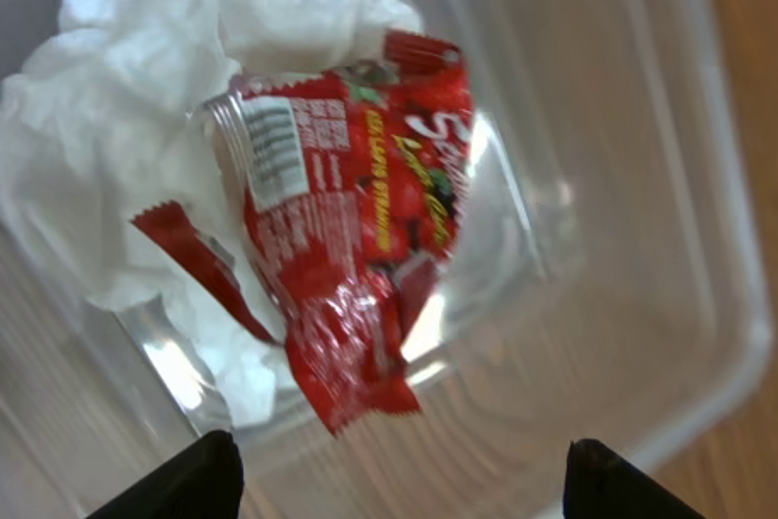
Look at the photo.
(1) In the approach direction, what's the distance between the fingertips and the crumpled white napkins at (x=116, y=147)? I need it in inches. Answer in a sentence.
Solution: The fingertips would draw even with the crumpled white napkins at (x=116, y=147) after a forward move of 3.5 inches.
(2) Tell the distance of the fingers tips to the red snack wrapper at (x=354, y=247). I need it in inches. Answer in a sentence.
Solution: Right now, the red snack wrapper at (x=354, y=247) is 3.9 inches from the gripper tips.
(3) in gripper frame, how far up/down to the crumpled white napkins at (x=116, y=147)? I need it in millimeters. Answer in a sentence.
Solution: The up/down move of the end effector in its own frame that lines it up with the crumpled white napkins at (x=116, y=147) is 32 millimeters up.
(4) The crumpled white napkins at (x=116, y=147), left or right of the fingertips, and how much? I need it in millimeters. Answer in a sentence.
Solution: Compared with the fingertips, the crumpled white napkins at (x=116, y=147) sits off to the side by 84 millimeters to the left.
